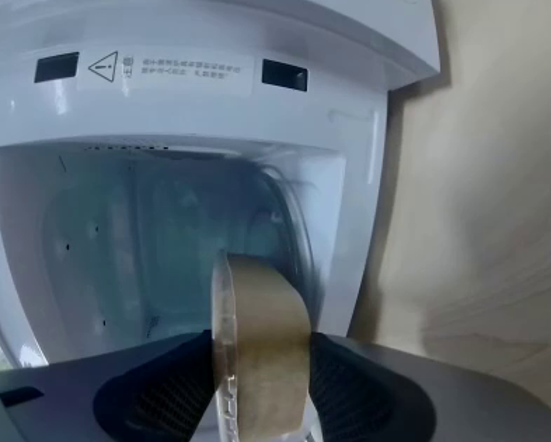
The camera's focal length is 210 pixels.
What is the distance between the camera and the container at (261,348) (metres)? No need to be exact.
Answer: 0.08 m
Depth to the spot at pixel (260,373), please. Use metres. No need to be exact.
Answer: 0.08 m
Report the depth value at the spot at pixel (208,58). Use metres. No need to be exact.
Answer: 0.07 m
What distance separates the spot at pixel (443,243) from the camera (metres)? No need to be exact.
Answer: 0.10 m
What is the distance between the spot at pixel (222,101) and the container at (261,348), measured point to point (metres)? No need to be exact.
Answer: 0.11 m
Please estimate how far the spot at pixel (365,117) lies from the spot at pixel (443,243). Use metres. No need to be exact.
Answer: 0.08 m
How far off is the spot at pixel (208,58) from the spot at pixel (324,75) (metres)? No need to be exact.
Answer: 0.06 m
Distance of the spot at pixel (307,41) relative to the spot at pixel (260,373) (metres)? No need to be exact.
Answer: 0.15 m
